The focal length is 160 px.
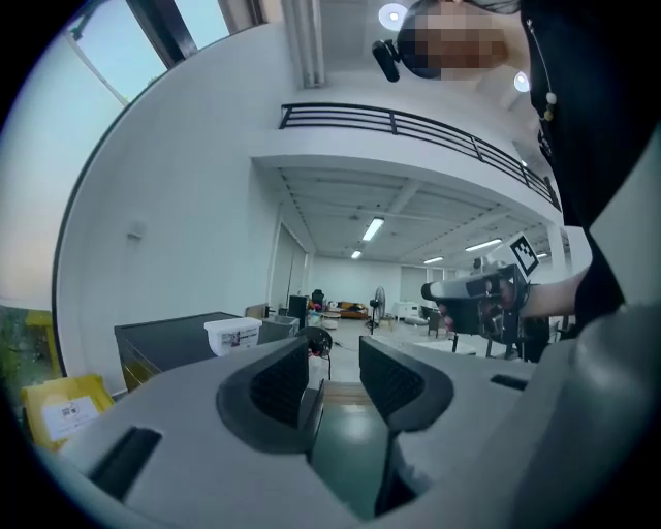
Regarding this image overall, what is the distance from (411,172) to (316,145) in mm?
1050

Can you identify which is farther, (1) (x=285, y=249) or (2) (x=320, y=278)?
(2) (x=320, y=278)

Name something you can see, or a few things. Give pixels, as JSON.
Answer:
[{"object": "machine", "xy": [170, 346]}]

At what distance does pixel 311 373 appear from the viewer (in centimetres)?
121.9

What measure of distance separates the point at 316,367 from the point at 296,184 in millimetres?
2453

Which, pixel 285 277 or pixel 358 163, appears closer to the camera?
pixel 358 163

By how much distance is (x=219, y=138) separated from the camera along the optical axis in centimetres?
88.6

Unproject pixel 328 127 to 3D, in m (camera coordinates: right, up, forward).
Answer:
(-0.039, 1.723, 1.633)

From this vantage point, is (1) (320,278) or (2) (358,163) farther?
(1) (320,278)

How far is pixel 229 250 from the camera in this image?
134.5 centimetres

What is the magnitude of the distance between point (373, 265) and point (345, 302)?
1.694 metres

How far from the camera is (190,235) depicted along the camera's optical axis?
858 mm

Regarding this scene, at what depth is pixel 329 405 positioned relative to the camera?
1.158 meters

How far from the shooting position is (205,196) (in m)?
0.928

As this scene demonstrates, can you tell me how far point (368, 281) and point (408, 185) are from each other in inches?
160.92

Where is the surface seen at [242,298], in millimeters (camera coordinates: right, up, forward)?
(-1033, -416, 1629)

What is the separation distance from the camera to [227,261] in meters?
1.330

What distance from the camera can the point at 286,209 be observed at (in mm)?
2767
